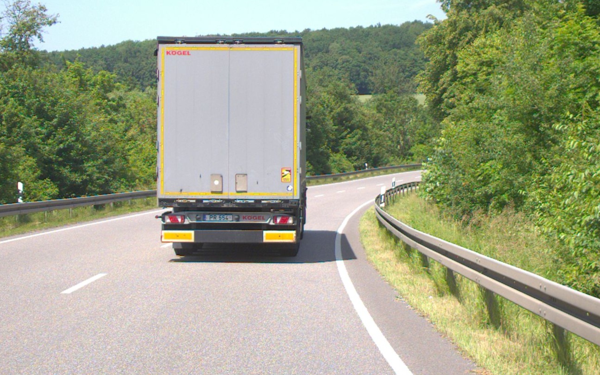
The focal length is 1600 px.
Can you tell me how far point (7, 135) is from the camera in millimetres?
48478

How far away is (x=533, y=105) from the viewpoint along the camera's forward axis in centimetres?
3525

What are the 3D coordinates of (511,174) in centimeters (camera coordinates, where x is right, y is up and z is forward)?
(497, 31, 3778)

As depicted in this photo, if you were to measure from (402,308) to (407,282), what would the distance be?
362 centimetres

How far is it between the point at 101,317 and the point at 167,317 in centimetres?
73

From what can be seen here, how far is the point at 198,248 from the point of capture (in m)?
29.5

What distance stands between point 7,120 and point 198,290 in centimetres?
2820

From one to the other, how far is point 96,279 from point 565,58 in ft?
55.4

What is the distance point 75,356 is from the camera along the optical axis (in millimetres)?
13564

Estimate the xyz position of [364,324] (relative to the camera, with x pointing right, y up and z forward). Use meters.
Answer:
(0.67, -1.43, 16.74)

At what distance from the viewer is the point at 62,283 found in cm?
2230

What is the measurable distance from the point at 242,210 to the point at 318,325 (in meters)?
14.2

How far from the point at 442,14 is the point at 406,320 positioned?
185 feet

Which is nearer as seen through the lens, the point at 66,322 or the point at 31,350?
the point at 31,350

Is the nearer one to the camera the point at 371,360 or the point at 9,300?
the point at 371,360

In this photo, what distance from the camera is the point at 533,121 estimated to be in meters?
36.2

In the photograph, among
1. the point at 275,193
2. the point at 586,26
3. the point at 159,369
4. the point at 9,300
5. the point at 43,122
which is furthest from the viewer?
the point at 43,122

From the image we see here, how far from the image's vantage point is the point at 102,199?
53.9 metres

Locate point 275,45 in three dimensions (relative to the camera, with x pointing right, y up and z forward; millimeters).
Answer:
(-409, 2392, 27097)

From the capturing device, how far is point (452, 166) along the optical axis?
5235 cm

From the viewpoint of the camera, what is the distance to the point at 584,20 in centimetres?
3667

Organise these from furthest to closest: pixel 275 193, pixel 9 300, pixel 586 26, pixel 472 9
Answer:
pixel 472 9 > pixel 586 26 > pixel 275 193 > pixel 9 300

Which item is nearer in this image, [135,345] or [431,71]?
[135,345]
